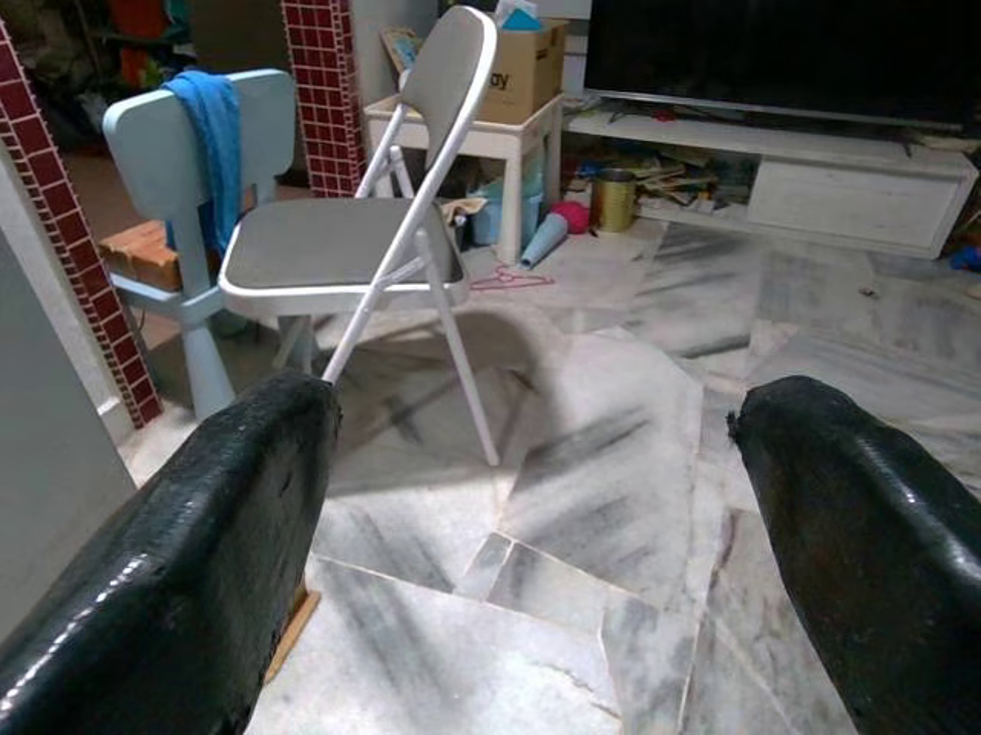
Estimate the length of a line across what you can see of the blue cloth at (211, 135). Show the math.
True size ≈ 25.1 cm
Endpoints: (194, 71), (235, 224)
Apparent size = sqrt((235 - 194)^2 + (224 - 71)^2) = 158 px
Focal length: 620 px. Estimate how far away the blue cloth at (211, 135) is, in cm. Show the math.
Distance = focal length * true size / apparent size = 620 * 25.1 / 158 = 98.5 cm
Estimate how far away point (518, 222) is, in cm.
182.6
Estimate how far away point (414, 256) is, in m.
0.916
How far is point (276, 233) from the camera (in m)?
1.073
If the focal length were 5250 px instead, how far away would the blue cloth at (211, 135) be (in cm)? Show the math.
Distance = focal length * true size / apparent size = 5250 * 25.1 / 158 = 834.0 cm
